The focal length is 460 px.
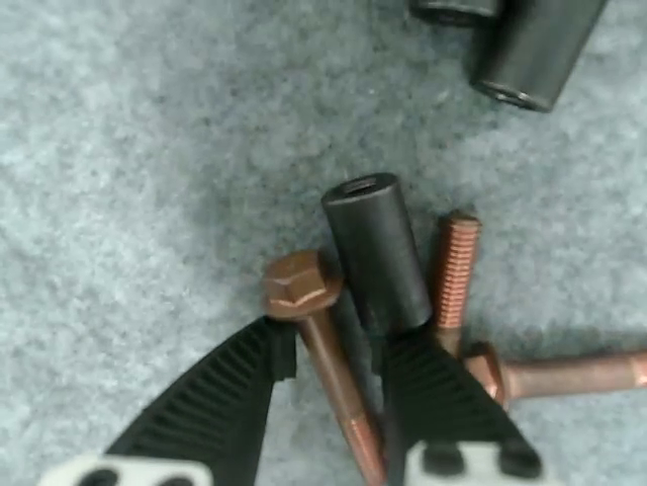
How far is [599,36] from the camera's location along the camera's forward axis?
0.101m

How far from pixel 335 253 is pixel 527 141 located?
0.053 m

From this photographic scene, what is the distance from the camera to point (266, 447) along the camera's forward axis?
0.138m

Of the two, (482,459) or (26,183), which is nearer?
(482,459)

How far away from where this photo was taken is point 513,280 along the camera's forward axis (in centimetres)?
12.0

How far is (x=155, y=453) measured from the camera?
8.0 cm

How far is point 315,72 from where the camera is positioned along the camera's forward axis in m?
0.103

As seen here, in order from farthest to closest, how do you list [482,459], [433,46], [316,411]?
[316,411]
[433,46]
[482,459]

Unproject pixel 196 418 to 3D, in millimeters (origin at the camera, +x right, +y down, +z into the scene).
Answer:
(-24, 34, 88)

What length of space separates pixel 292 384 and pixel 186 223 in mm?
54

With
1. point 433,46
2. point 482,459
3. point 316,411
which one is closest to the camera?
point 482,459

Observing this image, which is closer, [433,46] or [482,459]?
[482,459]

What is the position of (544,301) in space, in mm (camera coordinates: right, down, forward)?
(59, 15, 122)

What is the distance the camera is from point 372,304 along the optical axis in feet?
0.346

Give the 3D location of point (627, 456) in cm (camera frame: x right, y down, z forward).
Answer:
(9.4, 6.6, 14.0)

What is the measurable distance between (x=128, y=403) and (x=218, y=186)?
7.0 cm

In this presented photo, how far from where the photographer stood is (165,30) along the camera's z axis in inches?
3.96

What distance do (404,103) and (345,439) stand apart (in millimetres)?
97

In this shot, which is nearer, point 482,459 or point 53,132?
point 482,459

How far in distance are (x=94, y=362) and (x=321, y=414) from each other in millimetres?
66

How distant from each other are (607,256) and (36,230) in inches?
5.72

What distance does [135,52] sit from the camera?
0.335 feet

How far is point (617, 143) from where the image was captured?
0.356 feet
